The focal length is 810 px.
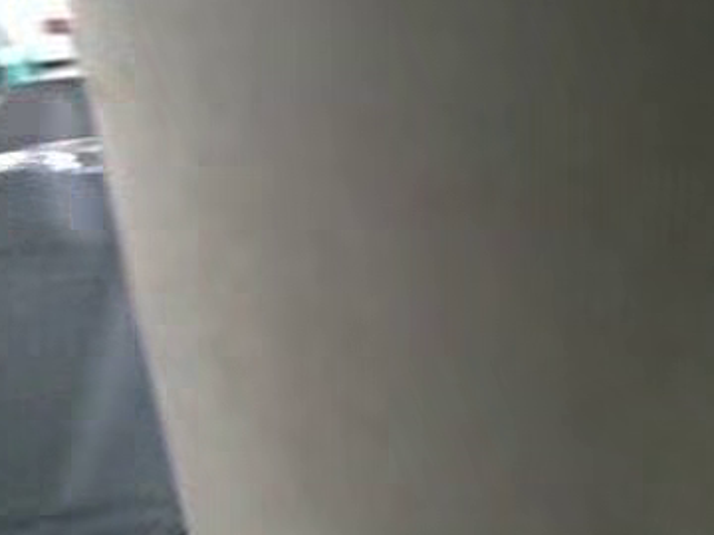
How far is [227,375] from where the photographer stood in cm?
4.9

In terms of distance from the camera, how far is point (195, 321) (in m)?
0.05

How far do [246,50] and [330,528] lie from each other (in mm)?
30

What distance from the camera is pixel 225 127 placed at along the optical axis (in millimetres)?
42

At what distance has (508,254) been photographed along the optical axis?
1.60 inches

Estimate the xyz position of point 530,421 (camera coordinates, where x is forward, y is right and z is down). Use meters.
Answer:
(0.044, 0.010, 0.009)

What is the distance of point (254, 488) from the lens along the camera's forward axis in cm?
5.2

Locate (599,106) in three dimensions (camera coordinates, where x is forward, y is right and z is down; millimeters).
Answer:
(37, 11, -8)

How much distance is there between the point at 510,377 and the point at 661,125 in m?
0.01

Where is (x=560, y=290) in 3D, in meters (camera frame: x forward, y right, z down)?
(0.041, 0.011, 0.001)

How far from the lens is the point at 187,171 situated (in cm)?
4.5

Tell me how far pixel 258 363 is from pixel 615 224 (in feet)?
0.07

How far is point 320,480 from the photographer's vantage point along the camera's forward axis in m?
0.05

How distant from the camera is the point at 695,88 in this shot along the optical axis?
0.04m

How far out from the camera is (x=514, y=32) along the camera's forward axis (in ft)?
0.12

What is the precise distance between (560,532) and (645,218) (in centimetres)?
2.0
